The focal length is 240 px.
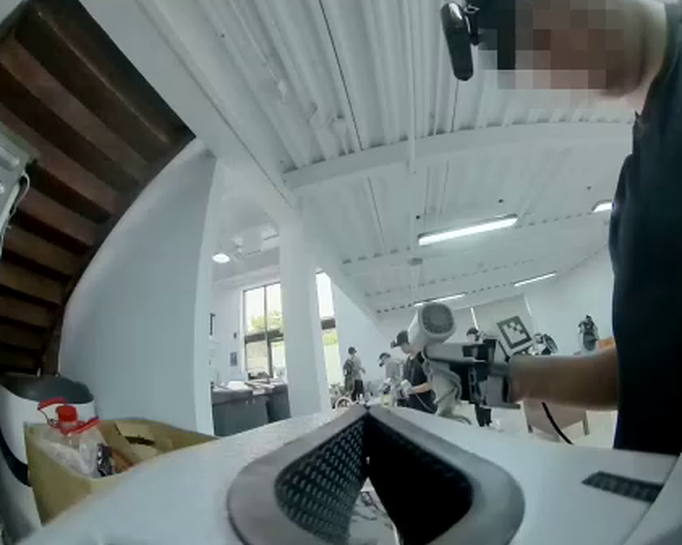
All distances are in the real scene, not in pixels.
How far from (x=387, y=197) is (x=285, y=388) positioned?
203.1cm

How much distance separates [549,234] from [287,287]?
395.9cm

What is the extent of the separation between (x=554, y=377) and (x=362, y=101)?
1.798 meters

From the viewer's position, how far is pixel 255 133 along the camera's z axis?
4.837ft

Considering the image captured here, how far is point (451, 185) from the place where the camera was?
2324 millimetres

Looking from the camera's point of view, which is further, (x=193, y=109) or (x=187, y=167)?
(x=187, y=167)

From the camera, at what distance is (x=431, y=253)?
3.305 meters

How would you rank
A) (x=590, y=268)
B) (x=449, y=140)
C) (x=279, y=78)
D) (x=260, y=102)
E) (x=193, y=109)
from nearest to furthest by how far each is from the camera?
1. (x=193, y=109)
2. (x=279, y=78)
3. (x=260, y=102)
4. (x=449, y=140)
5. (x=590, y=268)

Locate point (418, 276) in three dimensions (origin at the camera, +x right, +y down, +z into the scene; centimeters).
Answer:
(139.1, 6.5, 422.1)

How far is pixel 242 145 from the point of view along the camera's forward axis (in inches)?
54.21

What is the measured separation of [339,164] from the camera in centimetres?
185.4

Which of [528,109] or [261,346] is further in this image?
[261,346]

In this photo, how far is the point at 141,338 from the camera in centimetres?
106.8

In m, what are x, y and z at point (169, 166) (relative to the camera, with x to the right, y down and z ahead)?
(-1.287, -0.797, 1.578)

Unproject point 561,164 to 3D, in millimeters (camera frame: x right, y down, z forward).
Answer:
(2400, -1248, 1978)

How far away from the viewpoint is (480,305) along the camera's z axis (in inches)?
176.24

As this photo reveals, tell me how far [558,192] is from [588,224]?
1.417 metres

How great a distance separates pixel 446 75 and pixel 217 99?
1.425 m

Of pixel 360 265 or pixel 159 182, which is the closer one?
pixel 159 182

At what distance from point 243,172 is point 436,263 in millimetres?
3274

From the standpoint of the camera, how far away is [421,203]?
256.7 centimetres

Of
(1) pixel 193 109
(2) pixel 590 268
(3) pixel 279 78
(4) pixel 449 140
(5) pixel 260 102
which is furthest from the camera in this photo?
(2) pixel 590 268

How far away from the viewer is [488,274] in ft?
13.380
